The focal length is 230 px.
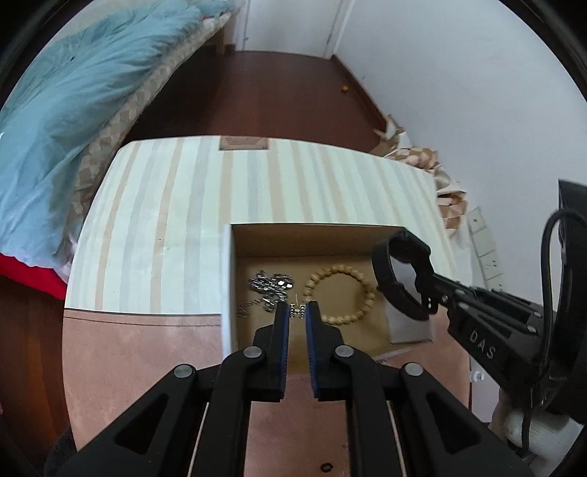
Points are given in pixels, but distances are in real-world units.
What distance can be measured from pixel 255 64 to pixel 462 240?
184.8cm

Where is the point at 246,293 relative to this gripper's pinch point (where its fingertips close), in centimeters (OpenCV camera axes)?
(-5.0, 1.1, 9.4)

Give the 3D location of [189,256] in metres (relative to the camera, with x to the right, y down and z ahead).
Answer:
(-0.116, 0.008, 0.230)

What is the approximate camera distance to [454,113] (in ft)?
2.070

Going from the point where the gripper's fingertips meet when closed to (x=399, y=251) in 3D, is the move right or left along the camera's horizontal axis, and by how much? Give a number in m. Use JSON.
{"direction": "right", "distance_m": 0.082}

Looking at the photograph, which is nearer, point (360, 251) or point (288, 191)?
point (360, 251)

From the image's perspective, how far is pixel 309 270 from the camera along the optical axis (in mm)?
248

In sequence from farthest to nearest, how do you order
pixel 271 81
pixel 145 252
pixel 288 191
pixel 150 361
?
pixel 271 81, pixel 288 191, pixel 145 252, pixel 150 361

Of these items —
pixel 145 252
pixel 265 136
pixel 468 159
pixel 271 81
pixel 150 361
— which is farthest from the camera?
pixel 271 81

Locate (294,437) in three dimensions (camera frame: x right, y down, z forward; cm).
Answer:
(0.0, 19.5, 17.2)

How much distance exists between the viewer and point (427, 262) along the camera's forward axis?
0.530 feet

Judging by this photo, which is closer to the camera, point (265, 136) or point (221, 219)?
point (221, 219)

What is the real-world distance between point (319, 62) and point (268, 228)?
221.6cm

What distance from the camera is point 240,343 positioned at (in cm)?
20.3

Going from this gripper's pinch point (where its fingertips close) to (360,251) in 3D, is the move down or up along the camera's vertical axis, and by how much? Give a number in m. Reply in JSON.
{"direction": "up", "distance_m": 0.033}

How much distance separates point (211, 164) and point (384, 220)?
257 mm

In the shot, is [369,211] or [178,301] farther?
[369,211]

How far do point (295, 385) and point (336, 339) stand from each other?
0.512ft

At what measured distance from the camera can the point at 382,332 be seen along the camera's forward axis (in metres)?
0.235

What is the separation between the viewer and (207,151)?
293 mm

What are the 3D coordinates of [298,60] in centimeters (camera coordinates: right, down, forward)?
(2.6, -168.8, 149.3)

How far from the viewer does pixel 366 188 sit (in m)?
0.320

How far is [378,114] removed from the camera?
1.178 metres

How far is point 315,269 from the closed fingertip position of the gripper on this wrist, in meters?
0.122

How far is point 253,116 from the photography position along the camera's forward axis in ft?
3.313

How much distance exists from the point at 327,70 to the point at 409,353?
6.924 feet

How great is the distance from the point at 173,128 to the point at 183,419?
121.0 centimetres
